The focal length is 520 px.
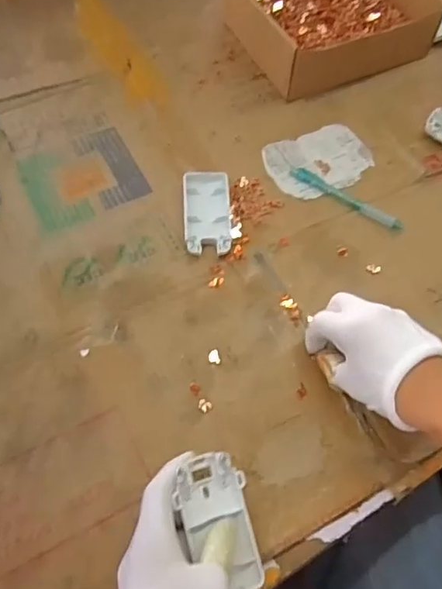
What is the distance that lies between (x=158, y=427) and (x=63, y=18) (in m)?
0.52

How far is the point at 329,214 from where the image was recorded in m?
0.53

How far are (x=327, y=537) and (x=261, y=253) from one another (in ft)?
0.83

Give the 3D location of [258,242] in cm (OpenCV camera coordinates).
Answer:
(3.7, -5.1, 51.0)

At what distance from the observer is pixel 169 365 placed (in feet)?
1.49

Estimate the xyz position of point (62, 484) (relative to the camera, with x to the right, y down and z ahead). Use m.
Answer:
(-0.123, 0.147, 0.407)

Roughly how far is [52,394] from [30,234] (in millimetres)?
161

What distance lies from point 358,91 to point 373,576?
0.53 meters

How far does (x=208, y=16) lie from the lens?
663 mm

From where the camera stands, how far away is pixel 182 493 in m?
0.37

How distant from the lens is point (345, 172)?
555 mm

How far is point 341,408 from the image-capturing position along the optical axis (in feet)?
1.47

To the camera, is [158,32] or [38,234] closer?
[38,234]

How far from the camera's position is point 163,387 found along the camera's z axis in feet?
1.46

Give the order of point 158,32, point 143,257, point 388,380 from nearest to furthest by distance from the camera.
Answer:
point 388,380, point 143,257, point 158,32

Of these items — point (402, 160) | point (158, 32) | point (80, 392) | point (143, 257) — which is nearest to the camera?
point (80, 392)

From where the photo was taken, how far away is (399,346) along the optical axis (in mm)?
379

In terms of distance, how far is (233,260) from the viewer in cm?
50.2

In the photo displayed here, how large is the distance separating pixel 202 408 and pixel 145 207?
21.0 centimetres

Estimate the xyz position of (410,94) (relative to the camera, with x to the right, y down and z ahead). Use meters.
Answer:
(0.225, -0.238, 0.616)

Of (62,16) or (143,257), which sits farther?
(62,16)

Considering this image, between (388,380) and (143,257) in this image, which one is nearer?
(388,380)

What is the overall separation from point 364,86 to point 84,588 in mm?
585
